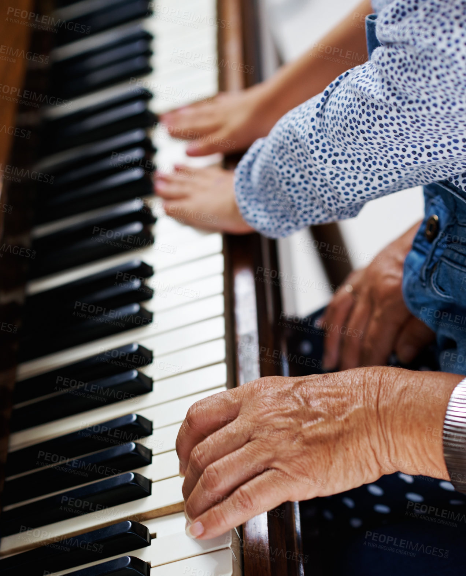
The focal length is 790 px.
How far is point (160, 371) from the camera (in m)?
0.52
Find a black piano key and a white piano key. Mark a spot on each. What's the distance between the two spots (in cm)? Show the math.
Black piano key: pixel (77, 472), depth ≈ 48.4 cm
White piano key: pixel (114, 411), depth ≈ 50.5 cm
Difference in the image plane ≈ 3.9 cm
Depth difference = 50.5 − 48.4 = 2.1 cm
Straight-line distance = √(difference in the image plane² + depth difference²) = √(3.9² + 2.1²) = 4.4 cm
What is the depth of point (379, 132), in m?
0.42
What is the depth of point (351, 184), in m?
0.47
